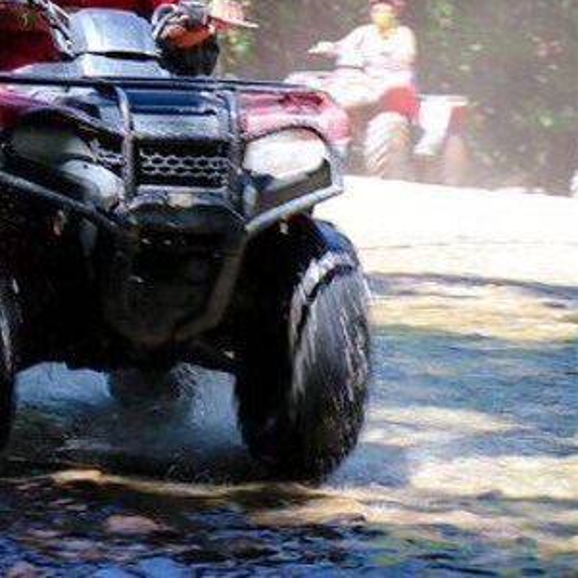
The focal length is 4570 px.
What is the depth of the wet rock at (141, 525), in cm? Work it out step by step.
Edges: (104, 528), (169, 528)
Physical span ~ 15.0 cm
Span in the image = 169 - 104 = 65 px
Distance from the camera = focal length * physical span / span in the image = 4570 * 15.0 / 65 = 1054.6 cm
